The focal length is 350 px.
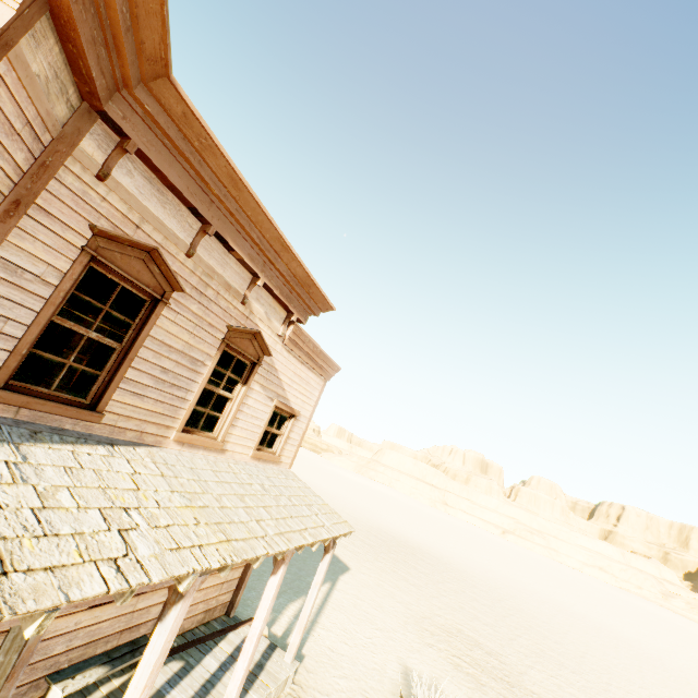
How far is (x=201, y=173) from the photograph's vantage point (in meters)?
4.62

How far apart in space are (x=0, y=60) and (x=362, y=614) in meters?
15.5

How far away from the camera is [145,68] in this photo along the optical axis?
3.56m

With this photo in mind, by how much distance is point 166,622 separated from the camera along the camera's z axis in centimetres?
388

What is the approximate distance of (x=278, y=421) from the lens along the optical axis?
8.88 metres

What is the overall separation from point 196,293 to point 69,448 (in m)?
2.62

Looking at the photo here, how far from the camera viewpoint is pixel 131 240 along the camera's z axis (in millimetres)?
4277

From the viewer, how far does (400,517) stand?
4459 cm

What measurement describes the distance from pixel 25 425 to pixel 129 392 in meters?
1.19

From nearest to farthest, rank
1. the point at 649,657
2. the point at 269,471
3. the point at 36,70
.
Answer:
the point at 36,70
the point at 269,471
the point at 649,657

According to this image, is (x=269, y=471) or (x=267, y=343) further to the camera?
(x=269, y=471)

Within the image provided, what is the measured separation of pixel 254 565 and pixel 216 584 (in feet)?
13.6

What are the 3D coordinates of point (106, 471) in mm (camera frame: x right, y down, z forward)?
(-2780, 1406, 3998)

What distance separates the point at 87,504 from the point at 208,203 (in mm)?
3973

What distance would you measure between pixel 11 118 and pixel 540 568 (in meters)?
67.6

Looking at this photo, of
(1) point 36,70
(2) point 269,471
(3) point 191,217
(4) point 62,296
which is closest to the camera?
(1) point 36,70

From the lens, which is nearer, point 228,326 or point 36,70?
point 36,70

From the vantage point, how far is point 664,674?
2106 cm

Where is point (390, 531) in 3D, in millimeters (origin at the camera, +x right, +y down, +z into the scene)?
(3784, 16464, 31453)

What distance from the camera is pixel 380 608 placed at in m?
13.6

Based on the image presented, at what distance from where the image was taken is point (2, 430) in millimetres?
3479

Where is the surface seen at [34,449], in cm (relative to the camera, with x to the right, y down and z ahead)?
(-318, 102, 353)
